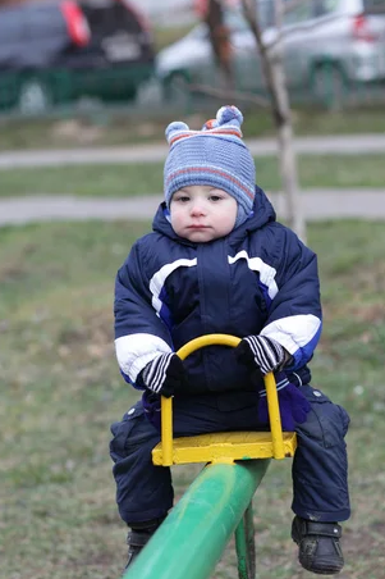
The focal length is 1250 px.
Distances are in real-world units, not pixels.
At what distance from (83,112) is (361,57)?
4.27m

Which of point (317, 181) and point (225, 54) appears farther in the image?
point (225, 54)

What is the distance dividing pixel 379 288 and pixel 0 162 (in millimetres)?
9376

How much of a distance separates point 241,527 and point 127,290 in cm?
71

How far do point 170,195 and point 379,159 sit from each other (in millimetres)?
9281

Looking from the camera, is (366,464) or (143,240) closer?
(143,240)

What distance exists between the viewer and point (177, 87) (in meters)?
17.1

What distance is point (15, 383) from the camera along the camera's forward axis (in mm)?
6571

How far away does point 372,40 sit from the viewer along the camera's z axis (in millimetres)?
15502

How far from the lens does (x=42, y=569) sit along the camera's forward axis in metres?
4.29

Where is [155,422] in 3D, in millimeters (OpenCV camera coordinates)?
(-91, 325, 3063)

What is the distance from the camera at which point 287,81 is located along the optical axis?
16300 millimetres

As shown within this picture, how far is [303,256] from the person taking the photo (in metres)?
3.07

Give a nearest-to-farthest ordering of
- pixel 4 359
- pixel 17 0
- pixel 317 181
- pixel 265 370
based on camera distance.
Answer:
1. pixel 265 370
2. pixel 4 359
3. pixel 317 181
4. pixel 17 0

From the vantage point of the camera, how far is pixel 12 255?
9289 millimetres

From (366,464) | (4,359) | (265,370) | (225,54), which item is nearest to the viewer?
(265,370)

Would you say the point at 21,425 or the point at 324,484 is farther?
the point at 21,425

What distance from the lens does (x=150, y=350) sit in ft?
9.50

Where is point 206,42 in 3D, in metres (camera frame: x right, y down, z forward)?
(0.20, -3.55, 18.06)

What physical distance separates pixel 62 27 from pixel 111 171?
7.08 metres

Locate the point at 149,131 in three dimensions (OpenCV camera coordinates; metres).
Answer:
(-0.57, -2.07, 16.40)

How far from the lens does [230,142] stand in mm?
3116

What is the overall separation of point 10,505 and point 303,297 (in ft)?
7.70
